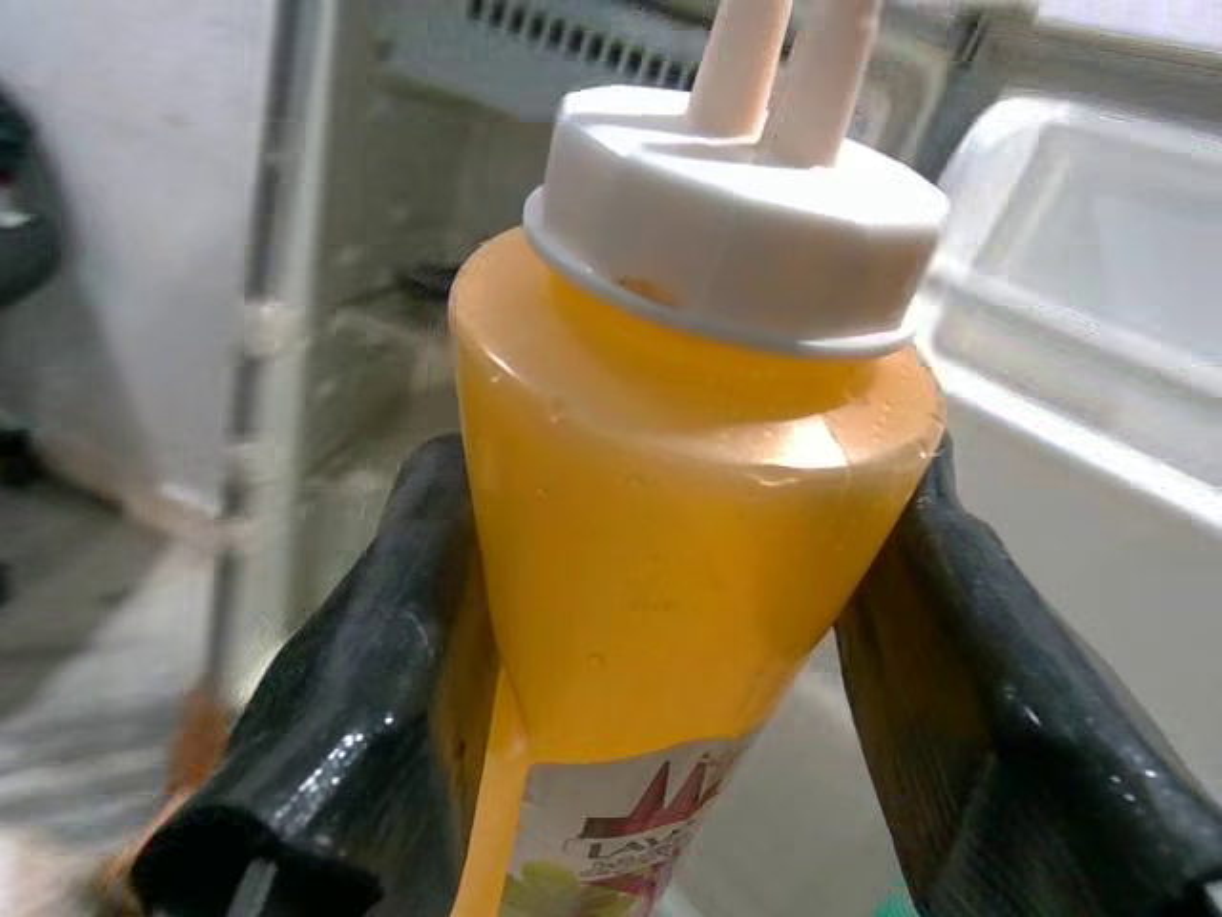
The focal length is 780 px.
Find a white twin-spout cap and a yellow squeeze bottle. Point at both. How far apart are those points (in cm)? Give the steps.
White twin-spout cap: pixel (728, 218), depth ≈ 5.5 cm
Yellow squeeze bottle: pixel (701, 402), depth ≈ 6.0 cm
Difference across the image ≈ 1.3 cm
Depth difference = 6.0 - 5.5 = 0.5 cm
Total distance = √(difference across the image² + depth difference²) = √(1.3² + 0.5²) = 1.4 cm
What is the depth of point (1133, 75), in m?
0.373
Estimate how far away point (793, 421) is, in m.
0.061
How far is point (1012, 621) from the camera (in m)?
0.062
